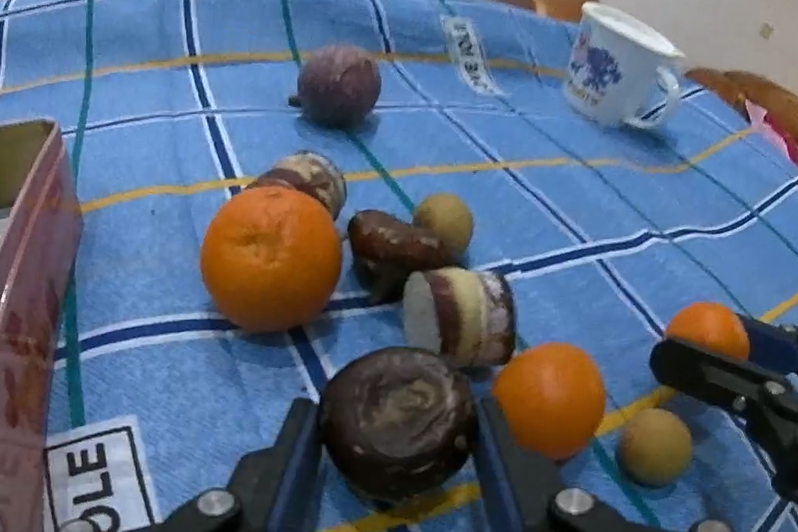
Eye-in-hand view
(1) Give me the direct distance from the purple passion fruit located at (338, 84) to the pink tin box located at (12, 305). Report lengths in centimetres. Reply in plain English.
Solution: Somewhere around 19.8 cm.
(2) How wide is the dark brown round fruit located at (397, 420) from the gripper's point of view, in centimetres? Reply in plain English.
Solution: I'd put it at 3.7 cm.
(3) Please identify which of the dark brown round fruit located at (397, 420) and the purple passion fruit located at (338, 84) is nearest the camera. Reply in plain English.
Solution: The dark brown round fruit is in front.
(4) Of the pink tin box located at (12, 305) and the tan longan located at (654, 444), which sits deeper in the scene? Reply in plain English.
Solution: The farther one is the tan longan.
